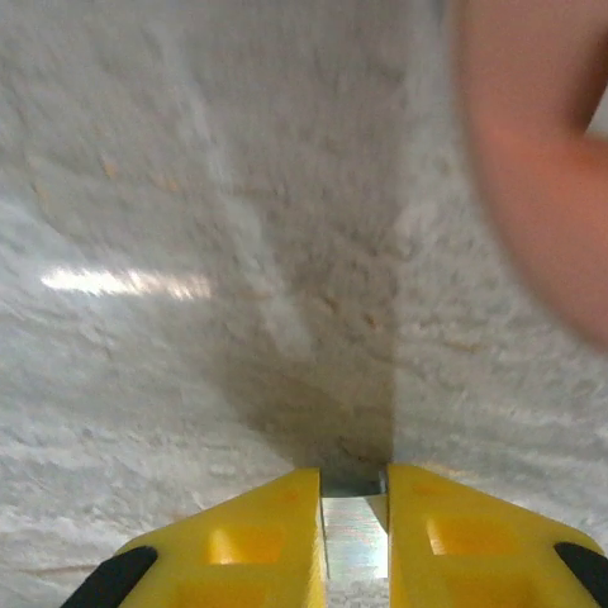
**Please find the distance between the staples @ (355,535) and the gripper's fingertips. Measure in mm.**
The fingertips are 13 mm from the staples @ (355,535).

